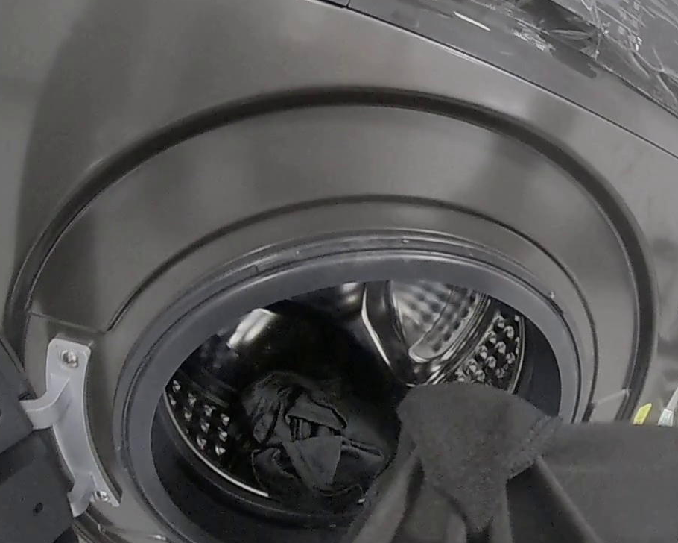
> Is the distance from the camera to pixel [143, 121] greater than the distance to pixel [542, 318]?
No.
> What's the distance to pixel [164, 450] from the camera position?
27.0 cm.
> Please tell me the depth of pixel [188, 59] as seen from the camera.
14.3 cm.
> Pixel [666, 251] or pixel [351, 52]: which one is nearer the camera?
Pixel [351, 52].
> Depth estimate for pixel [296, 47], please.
14.3 cm.
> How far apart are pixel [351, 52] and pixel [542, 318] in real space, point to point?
18.8 cm.
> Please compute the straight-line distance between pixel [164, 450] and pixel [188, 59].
25.0 cm.
